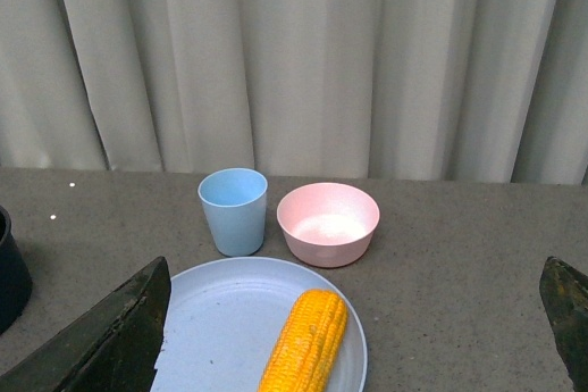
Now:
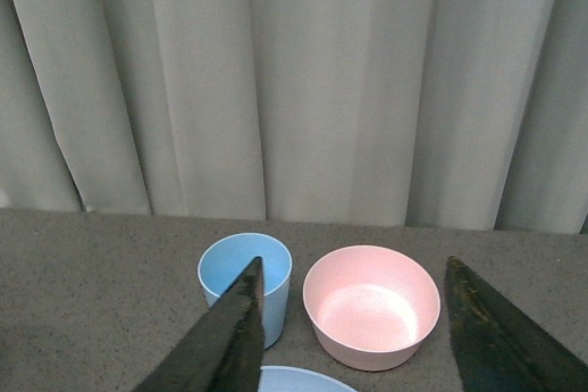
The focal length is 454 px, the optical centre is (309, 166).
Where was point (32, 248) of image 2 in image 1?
[70, 194]
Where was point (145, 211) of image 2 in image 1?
[158, 169]
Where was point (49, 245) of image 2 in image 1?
[83, 193]
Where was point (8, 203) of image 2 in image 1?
[49, 165]
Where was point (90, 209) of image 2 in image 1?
[114, 168]
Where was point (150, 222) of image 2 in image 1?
[162, 176]
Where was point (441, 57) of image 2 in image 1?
[386, 39]
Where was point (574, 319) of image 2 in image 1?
[490, 237]
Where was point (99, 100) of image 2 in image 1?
[124, 75]
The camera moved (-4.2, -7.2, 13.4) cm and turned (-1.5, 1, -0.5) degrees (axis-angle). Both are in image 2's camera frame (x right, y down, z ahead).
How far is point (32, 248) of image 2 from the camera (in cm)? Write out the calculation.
Match in image 1: (70, 194)
Lens distortion: small
Corrected for the turn = (70, 194) rotated by (1.5, -1, 0.5) degrees = (60, 180)
Shift in y = 180 − 248 = -68 px
Pixels from centre = 180 − 166 = 14 px
Depth = (focal length × move down − pixels from centre × move ahead) / shift = (454 × (-7.2) − 14 × 13.4) / (-68) = (-3268.8 − 187.6) / (-68) = -3456.4 / (-68) = 50.8 cm
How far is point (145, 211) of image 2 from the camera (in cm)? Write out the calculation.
Match in image 1: (158, 169)
Lens distortion: small
Corrected for the turn = (158, 169) rotated by (1.5, -1, 0.5) degrees = (149, 156)
Shift in y = 156 − 211 = -55 px
Pixels from centre = 156 − 166 = -10 px
Depth = (focal length × move down − pixels from centre × move ahead) / shift = (454 × (-7.2) − (-10) × 13.4) / (-55) = (-3268.8 − (-134)) / (-55) = -3134.8 / (-55) = 57.0 cm
